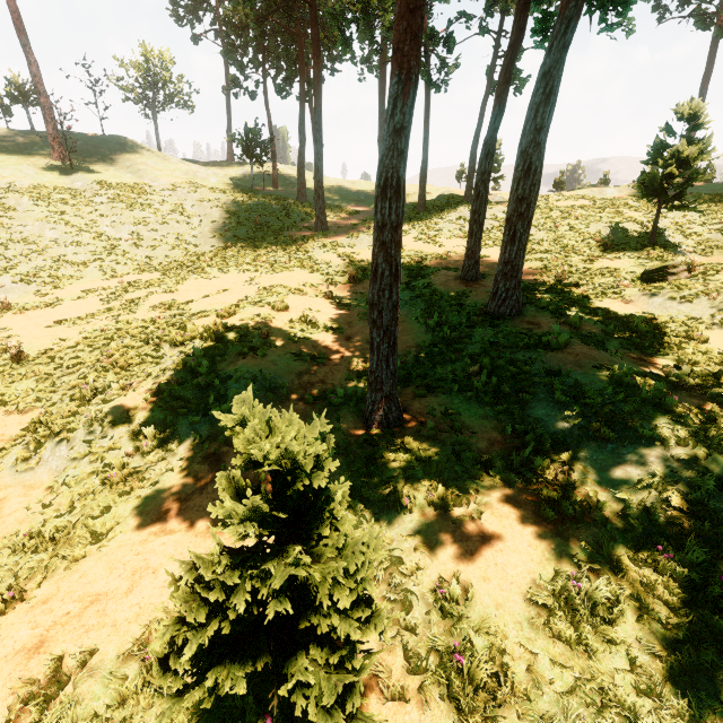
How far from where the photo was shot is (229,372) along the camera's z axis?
9328 millimetres

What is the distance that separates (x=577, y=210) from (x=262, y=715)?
101 ft

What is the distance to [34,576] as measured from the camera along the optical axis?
538cm

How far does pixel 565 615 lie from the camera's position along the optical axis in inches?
167

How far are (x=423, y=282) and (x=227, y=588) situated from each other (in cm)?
1469

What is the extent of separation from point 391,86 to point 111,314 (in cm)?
1532

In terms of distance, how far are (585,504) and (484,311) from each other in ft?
25.5

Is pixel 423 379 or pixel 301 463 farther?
pixel 423 379

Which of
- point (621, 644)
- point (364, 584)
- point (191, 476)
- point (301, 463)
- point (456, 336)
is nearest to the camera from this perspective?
point (301, 463)

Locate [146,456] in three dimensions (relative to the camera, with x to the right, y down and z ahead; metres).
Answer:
(-4.49, 1.99, 7.54)

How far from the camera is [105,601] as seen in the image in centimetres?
485

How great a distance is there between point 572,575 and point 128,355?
12570 mm

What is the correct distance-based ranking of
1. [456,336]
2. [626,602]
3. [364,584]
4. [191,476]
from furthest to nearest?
1. [456,336]
2. [191,476]
3. [626,602]
4. [364,584]

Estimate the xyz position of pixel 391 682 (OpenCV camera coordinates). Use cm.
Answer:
(32, 344, 387)

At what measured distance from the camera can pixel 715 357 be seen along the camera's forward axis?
9.49m

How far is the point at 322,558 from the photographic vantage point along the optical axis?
2.83m

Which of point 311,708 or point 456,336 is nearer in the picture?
point 311,708

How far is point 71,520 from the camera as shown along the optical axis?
6.43 m

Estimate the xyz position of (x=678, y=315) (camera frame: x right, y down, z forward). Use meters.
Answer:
(10.77, -1.56, 12.29)

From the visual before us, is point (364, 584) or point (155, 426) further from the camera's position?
point (155, 426)

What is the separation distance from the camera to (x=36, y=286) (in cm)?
2092

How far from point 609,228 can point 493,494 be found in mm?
22320

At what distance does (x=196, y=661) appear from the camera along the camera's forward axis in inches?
102
